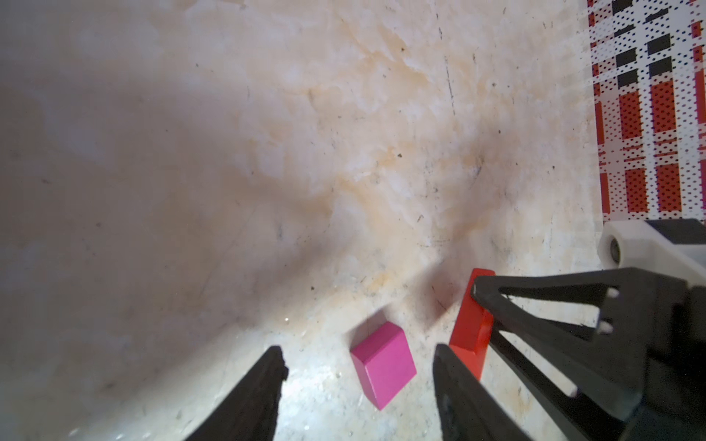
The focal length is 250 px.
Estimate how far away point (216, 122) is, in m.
0.107
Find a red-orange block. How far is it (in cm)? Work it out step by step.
Position in the image: (469, 342)
Endpoints: (457, 318), (492, 326)
Size in pixels = sqrt((492 - 457)**2 + (326 - 318)**2) = 36 px
True size ~ 2.3 cm
Distance from the camera = focal length * true size / size in pixels = 250 * 2.3 / 36 = 16.0 cm
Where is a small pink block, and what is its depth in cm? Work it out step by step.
Position in the image: (383, 362)
Endpoints: (365, 339), (403, 387)
Size in pixels = sqrt((403 - 365)**2 + (387 - 339)**2) = 61 px
True size ~ 3.4 cm
Distance from the camera = focal length * true size / size in pixels = 250 * 3.4 / 61 = 13.9 cm
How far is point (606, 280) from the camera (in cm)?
12.9
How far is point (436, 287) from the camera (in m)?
0.181
